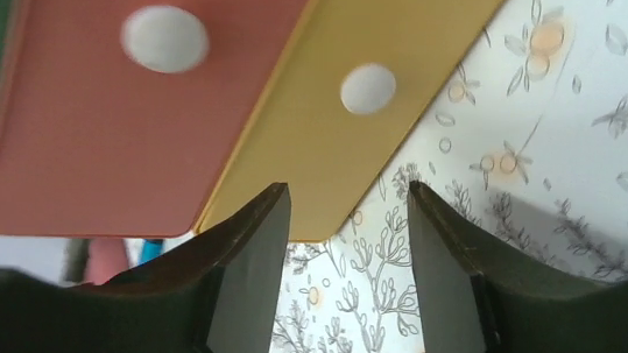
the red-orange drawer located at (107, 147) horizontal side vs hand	left
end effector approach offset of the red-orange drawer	12 millimeters
